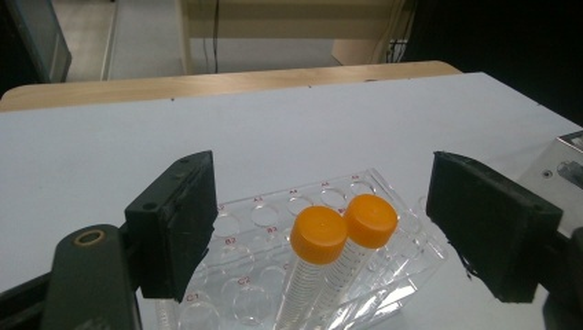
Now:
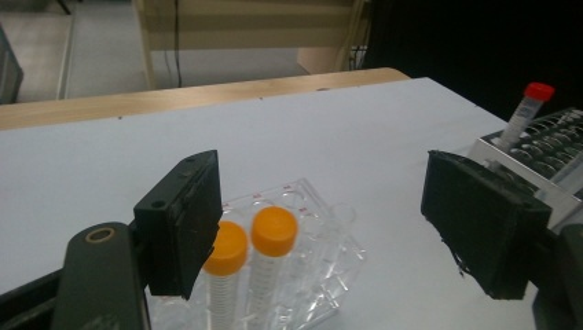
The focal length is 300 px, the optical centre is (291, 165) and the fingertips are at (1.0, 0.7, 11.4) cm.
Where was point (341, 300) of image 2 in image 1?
[407, 300]
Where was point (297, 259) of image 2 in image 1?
[380, 252]
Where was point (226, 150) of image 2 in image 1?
[279, 137]
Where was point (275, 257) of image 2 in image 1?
[369, 249]
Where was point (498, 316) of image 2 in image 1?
out of view
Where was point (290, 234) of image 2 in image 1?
[391, 224]
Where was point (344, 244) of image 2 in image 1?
[422, 240]
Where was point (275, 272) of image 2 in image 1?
[361, 265]
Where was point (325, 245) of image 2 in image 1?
[401, 240]
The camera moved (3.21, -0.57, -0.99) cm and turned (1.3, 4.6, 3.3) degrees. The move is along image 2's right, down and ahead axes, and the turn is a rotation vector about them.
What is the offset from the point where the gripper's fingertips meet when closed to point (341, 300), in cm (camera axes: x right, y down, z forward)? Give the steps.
In image 1: (407, 300)
Lens distortion: small
With the camera's turn undone = (407, 300) rotated by (-1.3, -4.6, -3.3) degrees = (389, 298)
Shift in x = 389 - 341 = 48 px
Pixels from centre = 389 - 291 = 98 px
Depth = (focal length · move right - pixels from centre · move ahead) / shift = (300 · 3.21 - 98 · (-0.99)) / 48 = (963 - (-97.02)) / 48 = 1060.02 / 48 = 22.1 cm
Right of the camera = (x - centre x) · depth / focal length = (341 - 291) · 22.1 / 300 = 3.7 cm
Down from the camera = (y - centre y) · depth / focal length = (300 - 165) · 22.1 / 300 = 9.9 cm
Offset = (right, down, depth) - fingertips = (3.7, 9.9, 22.1) - (1.0, 0.7, 11.4) = (2.7, 9.2, 10.7) cm
Is that point where the fingertips would close? no
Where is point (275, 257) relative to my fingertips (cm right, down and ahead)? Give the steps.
In image 1: (369, 249)
Lens distortion: small
With the camera's turn undone = (369, 249) rotated by (-1.3, -4.6, -3.3) degrees = (349, 251)
Shift in x = 349 - 275 = 74 px
Pixels from centre = 349 - 291 = 58 px
Depth = (focal length · move right - pixels from centre · move ahead) / shift = (300 · 3.21 - 58 · (-0.99)) / 74 = (963 - (-57.42)) / 74 = 1020.42 / 74 = 13.8 cm
Right of the camera = (x - centre x) · depth / focal length = (275 - 291) · 13.8 / 300 = -0.7 cm
Down from the camera = (y - centre y) · depth / focal length = (257 - 165) · 13.8 / 300 = 4.2 cm
Offset = (right, down, depth) - fingertips = (-0.7, 4.2, 13.8) - (1.0, 0.7, 11.4) = (-1.7, 3.5, 2.4) cm
Is that point where the fingertips would close? no
